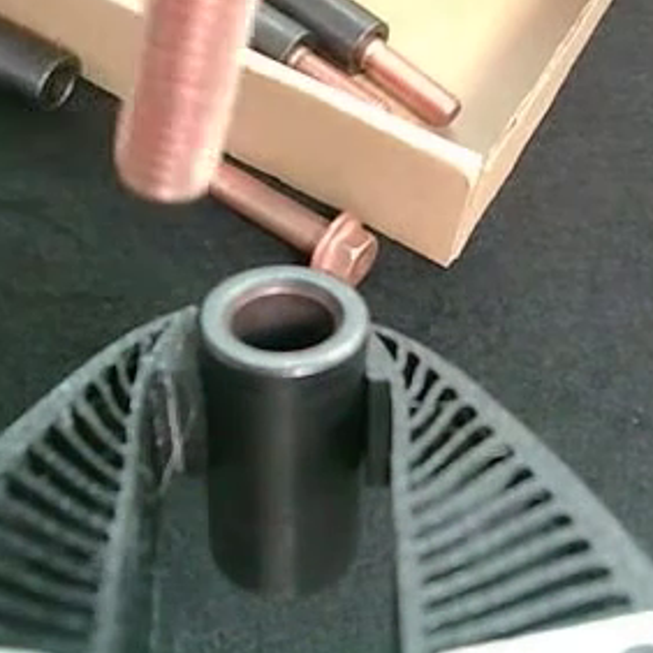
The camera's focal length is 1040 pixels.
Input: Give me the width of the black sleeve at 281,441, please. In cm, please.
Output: 1.8 cm.
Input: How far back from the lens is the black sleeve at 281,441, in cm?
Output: 11.8 cm.
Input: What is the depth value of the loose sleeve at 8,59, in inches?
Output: 11.1 in.
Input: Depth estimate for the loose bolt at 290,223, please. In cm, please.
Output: 26.5 cm.
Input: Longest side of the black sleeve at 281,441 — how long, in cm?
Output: 4.1 cm.
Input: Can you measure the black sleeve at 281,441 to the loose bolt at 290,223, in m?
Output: 0.148 m.
